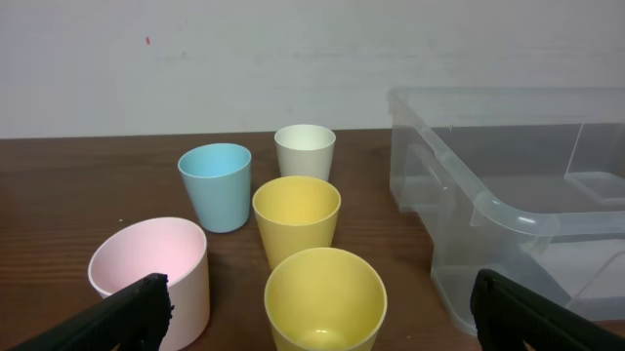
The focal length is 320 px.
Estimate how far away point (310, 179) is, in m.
0.306
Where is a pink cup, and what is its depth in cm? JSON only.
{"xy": [159, 247], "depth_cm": 25.9}
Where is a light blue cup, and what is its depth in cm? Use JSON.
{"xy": [213, 166], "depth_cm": 36.3}
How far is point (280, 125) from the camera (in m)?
0.597
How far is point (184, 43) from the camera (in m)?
0.507
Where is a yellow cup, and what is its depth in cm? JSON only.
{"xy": [296, 201], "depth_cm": 31.8}
